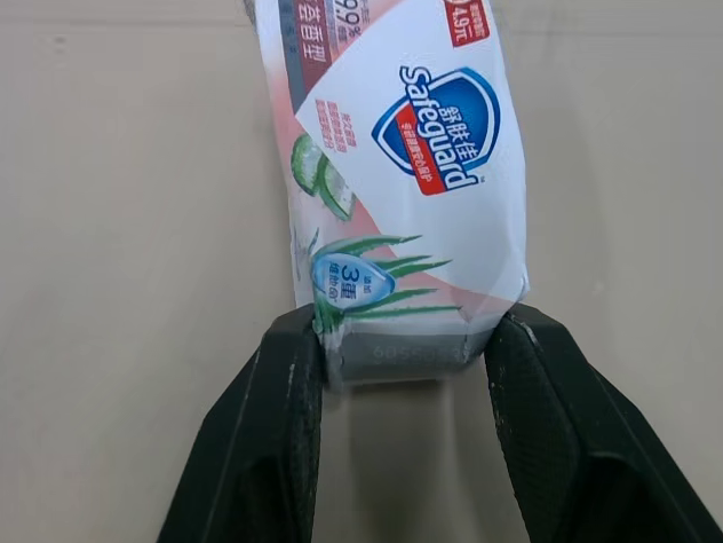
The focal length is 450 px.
6 centimetres — is pixel (383, 193) closer than that to the camera? Yes or no?
No.
Using depth, how far is pixel (310, 246) from pixel (317, 97)? (Unit: centimetres) A rough figure will do.
4
What's the 3D distance pixel (408, 15) to pixel (235, 275)? (Unit: centimetres) A rough figure will do.
8
which is deeper pixel (399, 445) or pixel (235, 275)
pixel (235, 275)
I want to know how far pixel (408, 15) is from the camera. (Unit: centimetres) A rough figure will do.
11
For the log: distance between pixel (399, 445) and pixel (398, 33)? (Unit: centimetres) A rough figure will do.
10
